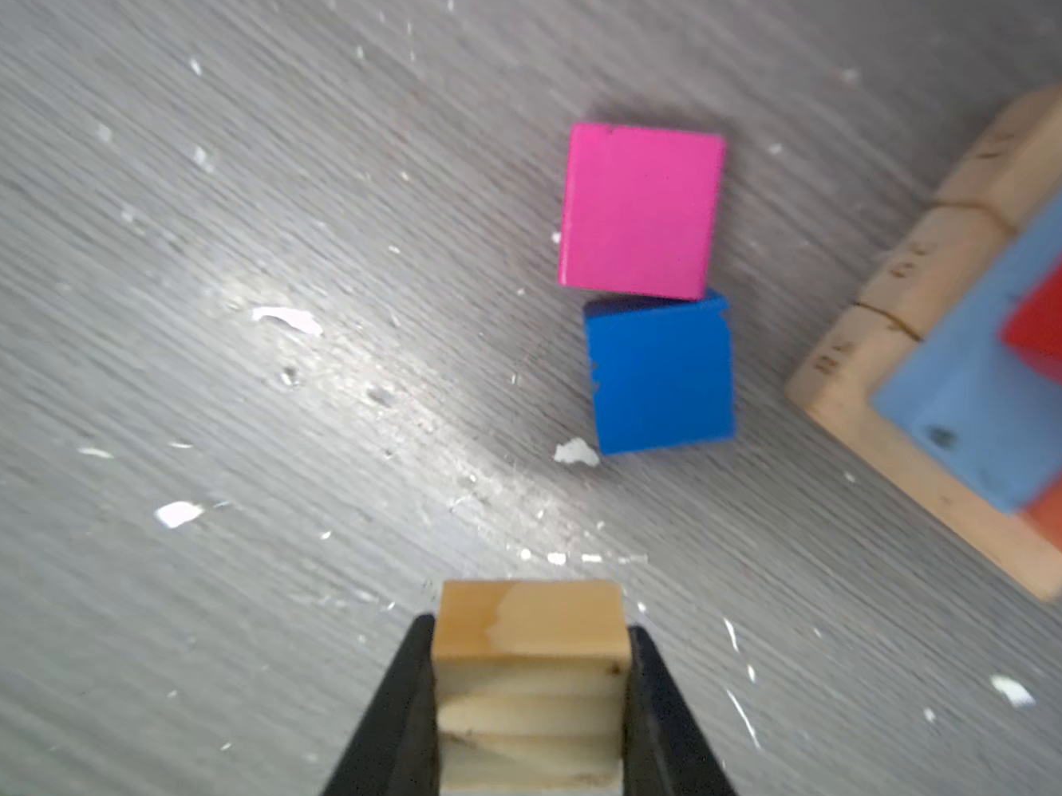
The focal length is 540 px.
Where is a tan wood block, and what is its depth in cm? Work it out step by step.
Location: (928, 272)
Edge pixels: (905, 239), (965, 293)
Apparent size = sqrt((965 - 905)^2 + (293 - 239)^2) = 81 px
True size ≈ 1.5 cm
Distance = focal length * true size / apparent size = 540 * 1.5 / 81 = 10.0 cm
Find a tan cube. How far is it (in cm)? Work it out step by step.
Location: (1056, 123)
Edge pixels: (996, 120), (1054, 193)
Apparent size = sqrt((1054 - 996)^2 + (193 - 120)^2) = 93 px
True size ≈ 1.8 cm
Distance = focal length * true size / apparent size = 540 * 1.8 / 93 = 10.5 cm
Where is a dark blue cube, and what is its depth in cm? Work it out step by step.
Location: (662, 358)
Edge pixels: (655, 298), (670, 446)
Apparent size = sqrt((670 - 655)^2 + (446 - 298)^2) = 149 px
True size ≈ 3.0 cm
Distance = focal length * true size / apparent size = 540 * 3.0 / 149 = 10.9 cm
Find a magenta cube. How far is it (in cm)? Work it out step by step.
Location: (641, 186)
Edge pixels: (565, 203), (714, 218)
Apparent size = sqrt((714 - 565)^2 + (218 - 203)^2) = 150 px
True size ≈ 2.8 cm
Distance = focal length * true size / apparent size = 540 * 2.8 / 150 = 10.1 cm
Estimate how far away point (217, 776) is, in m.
0.160
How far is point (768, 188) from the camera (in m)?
0.114
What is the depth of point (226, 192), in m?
0.118
